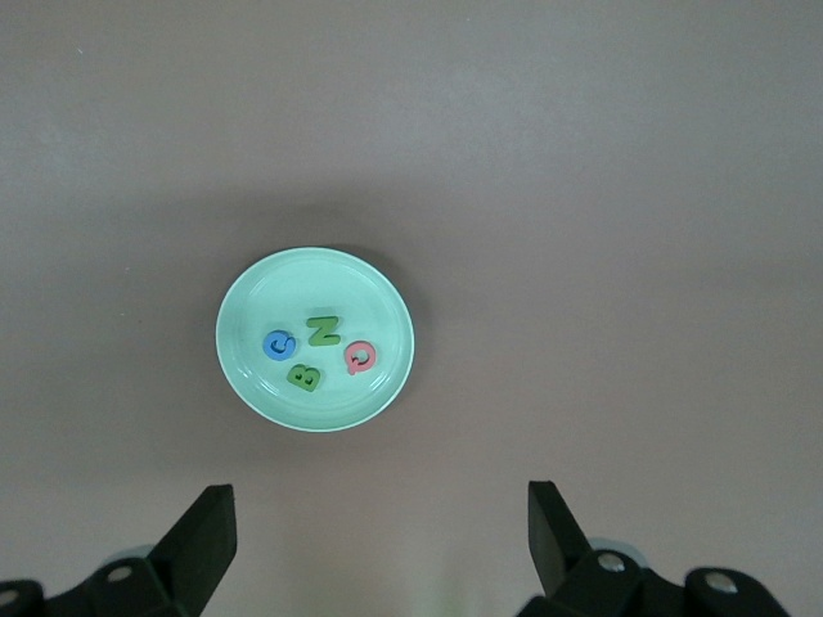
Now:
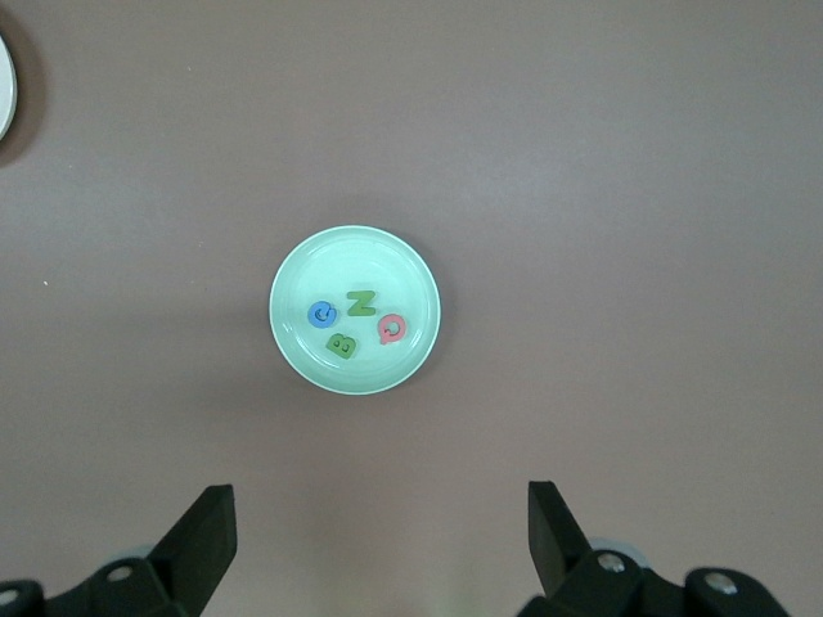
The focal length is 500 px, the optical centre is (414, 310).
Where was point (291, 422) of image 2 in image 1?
[255, 459]
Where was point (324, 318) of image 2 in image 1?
[282, 349]
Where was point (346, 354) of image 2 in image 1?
[310, 386]
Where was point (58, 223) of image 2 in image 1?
out of view
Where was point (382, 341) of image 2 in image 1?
[350, 370]
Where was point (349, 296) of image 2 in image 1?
[308, 323]
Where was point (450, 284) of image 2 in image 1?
[425, 304]
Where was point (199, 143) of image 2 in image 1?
[105, 149]
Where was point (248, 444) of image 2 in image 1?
[210, 484]
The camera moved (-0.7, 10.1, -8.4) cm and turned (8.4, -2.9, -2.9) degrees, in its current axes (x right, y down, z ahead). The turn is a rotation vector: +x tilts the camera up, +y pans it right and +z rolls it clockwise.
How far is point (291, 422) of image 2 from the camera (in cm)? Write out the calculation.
In image 1: (255, 459)
Lens distortion: small
Without the rotation = (255, 459) rotated by (-8.4, 2.9, 2.9) degrees = (265, 532)
Shift in y = 532 - 422 = 110 px
Pixels from centre = 532 - 310 = 222 px
Depth = (focal length × move down - pixels from centre × move ahead) / shift = (500 × 10.1 - 222 × (-8.4)) / 110 = (5050 - (-1864.8)) / 110 = 6914.8 / 110 = 62.9 cm
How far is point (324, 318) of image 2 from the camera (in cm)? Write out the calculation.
In image 1: (282, 349)
Lens distortion: small
Without the rotation = (282, 349) rotated by (-8.4, 2.9, 2.9) degrees = (303, 417)
Shift in y = 417 - 318 = 99 px
Pixels from centre = 417 - 310 = 107 px
Depth = (focal length × move down - pixels from centre × move ahead) / shift = (500 × 10.1 - 107 × (-8.4)) / 99 = (5050 - (-898.8)) / 99 = 5948.8 / 99 = 60.1 cm
